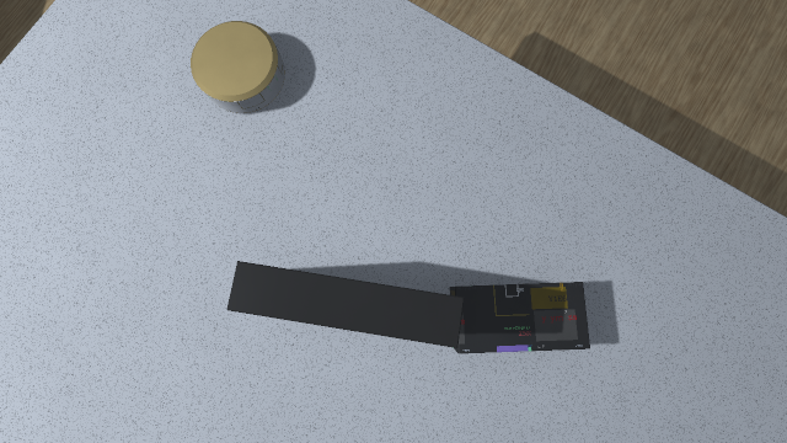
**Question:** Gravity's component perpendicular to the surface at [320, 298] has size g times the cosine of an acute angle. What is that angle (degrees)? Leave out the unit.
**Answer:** 0

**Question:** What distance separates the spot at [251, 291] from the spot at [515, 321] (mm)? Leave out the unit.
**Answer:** 219

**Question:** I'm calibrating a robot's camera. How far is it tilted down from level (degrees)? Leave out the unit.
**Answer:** 81

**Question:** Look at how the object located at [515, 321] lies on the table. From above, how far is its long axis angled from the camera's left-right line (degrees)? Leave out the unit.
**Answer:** 2

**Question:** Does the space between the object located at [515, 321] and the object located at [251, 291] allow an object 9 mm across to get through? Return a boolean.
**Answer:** false

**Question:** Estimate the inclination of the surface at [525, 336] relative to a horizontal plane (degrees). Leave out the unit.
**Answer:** 0

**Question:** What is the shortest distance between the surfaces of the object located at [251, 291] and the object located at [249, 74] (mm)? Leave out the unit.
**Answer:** 164

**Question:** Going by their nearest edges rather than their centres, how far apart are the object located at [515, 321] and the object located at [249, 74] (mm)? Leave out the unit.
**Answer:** 259

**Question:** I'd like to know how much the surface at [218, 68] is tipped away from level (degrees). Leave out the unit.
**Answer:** 0

